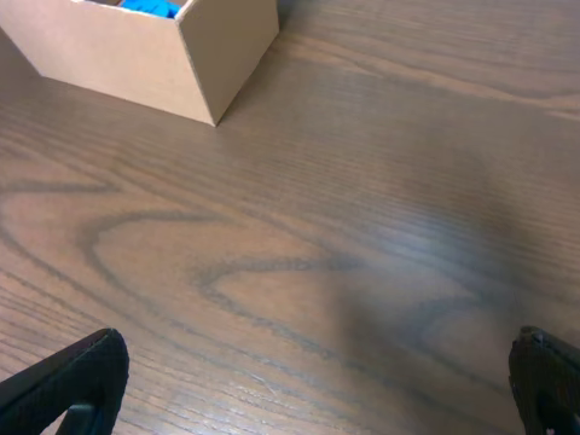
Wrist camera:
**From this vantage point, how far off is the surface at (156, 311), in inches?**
10

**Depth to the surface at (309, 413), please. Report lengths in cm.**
22

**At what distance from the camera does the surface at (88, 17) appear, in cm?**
28

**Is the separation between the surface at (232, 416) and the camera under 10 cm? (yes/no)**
no

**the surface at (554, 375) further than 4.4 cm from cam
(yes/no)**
yes

